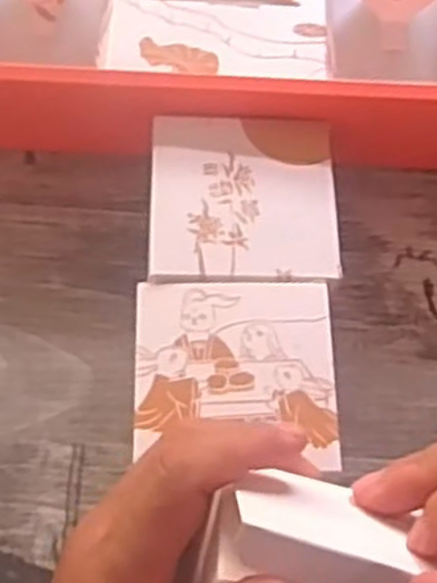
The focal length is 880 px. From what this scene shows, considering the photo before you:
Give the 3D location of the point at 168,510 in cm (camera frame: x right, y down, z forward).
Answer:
(-1.6, 6.7, 27.4)

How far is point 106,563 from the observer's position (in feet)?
0.90

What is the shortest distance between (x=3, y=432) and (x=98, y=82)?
6.85 inches

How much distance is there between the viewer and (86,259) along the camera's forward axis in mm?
455

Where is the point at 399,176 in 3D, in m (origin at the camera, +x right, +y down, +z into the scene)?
(0.097, -0.062, 0.476)

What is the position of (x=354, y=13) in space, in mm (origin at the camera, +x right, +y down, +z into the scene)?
(77, -159, 502)

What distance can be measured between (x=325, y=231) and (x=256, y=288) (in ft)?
0.14

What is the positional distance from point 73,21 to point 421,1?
199 millimetres

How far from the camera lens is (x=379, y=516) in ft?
0.97

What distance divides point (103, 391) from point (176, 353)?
2.50 inches

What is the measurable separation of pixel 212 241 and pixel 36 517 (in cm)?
14.9

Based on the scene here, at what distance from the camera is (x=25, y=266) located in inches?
17.80

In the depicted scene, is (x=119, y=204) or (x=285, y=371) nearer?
(x=285, y=371)

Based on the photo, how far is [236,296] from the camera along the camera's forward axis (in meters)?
0.39

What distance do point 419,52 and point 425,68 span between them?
0.01 m

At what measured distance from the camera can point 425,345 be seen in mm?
443

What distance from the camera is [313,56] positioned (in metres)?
0.46

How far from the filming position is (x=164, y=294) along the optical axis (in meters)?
0.39

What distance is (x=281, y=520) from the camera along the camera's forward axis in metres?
0.27
